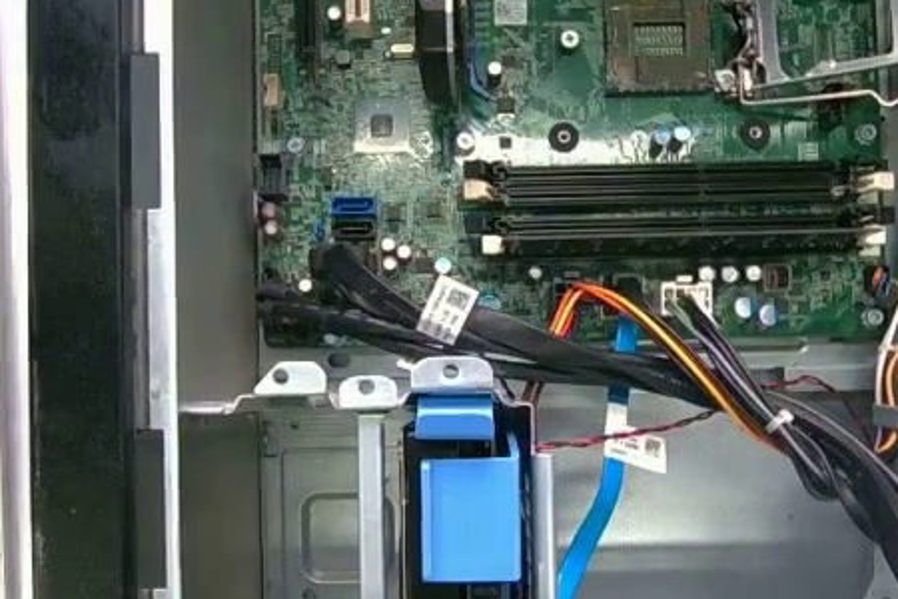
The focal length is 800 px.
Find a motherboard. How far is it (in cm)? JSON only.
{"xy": [505, 110], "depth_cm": 31.2}
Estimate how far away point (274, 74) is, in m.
0.309
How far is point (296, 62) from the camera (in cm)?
31.4
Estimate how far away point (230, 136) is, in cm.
27.6
